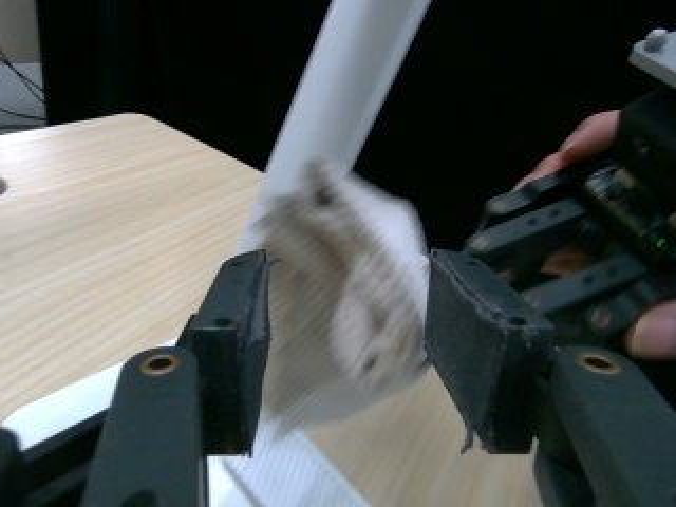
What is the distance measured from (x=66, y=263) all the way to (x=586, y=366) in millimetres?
351

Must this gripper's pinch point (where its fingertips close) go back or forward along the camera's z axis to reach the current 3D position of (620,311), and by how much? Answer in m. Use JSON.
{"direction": "forward", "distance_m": 0.063}

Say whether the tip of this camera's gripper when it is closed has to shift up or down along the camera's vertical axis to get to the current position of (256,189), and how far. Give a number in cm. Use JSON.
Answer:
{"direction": "up", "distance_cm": 7.8}

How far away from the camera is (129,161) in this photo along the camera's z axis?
47.4 centimetres

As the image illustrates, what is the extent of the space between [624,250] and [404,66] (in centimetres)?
96.5

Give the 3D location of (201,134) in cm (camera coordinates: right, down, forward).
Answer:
(-41.7, -36.5, 137.7)

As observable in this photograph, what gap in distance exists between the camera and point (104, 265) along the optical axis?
336mm

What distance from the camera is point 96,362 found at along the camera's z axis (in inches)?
10.43

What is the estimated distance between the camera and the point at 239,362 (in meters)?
0.072

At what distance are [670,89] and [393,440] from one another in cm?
22.1

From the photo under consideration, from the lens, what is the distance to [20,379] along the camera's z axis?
0.242 metres

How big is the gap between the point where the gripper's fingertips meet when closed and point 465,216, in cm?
105.6

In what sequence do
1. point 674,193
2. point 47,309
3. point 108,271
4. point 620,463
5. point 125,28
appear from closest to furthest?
point 620,463 → point 674,193 → point 47,309 → point 108,271 → point 125,28

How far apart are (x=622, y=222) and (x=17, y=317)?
329mm

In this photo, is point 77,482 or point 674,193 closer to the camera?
point 77,482

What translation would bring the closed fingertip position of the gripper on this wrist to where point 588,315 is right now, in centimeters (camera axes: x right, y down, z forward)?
(9.3, 1.7, 6.8)

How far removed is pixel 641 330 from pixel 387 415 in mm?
162

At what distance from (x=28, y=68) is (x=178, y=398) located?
1.825 m

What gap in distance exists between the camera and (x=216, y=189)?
18.67 inches

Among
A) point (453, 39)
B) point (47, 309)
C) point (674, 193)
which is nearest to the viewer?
point (674, 193)

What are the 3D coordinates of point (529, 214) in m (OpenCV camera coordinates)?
(0.086, -0.018, 0.211)

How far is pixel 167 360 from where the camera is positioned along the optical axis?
69 mm

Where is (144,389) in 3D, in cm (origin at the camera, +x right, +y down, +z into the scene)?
(-2.7, 1.9, 6.1)

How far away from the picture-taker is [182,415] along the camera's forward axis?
5.7 cm

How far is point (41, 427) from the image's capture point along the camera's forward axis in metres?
0.211

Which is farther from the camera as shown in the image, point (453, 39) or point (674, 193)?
point (453, 39)

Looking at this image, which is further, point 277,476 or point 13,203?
point 13,203
